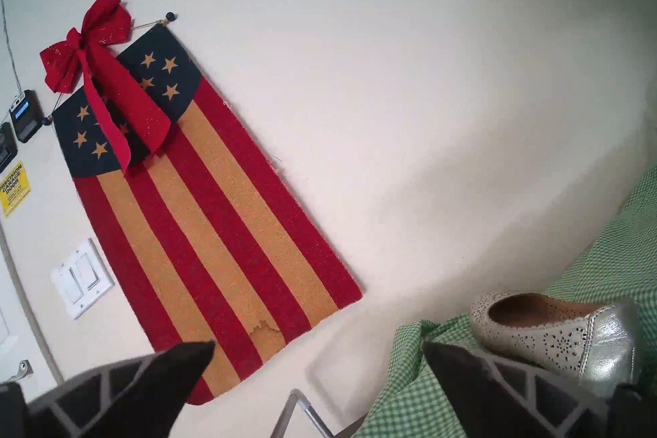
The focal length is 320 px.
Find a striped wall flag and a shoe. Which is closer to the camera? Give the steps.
Striped wall flag: pixel (215, 255), depth ≈ 54.5 cm
Shoe: pixel (587, 343), depth ≈ 19.6 cm
Compare the depths: 19.6 < 54.5
Closer: shoe
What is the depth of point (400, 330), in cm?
46.1
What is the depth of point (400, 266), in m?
0.513
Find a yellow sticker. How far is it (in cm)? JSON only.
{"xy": [15, 188], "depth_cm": 62.9}
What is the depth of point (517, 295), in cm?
35.9
